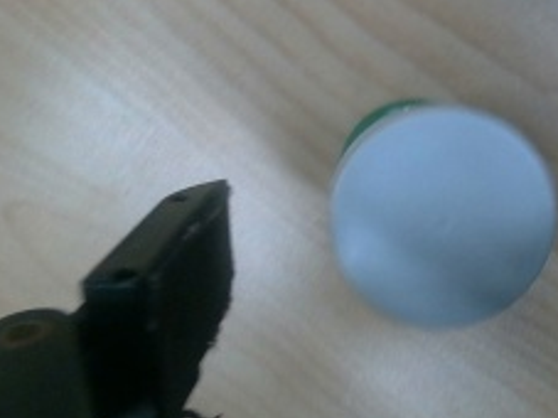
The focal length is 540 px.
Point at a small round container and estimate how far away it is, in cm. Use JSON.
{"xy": [443, 188], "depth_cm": 9.4}
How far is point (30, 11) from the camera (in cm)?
13.9
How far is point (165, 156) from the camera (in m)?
0.147
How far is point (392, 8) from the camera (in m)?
0.139
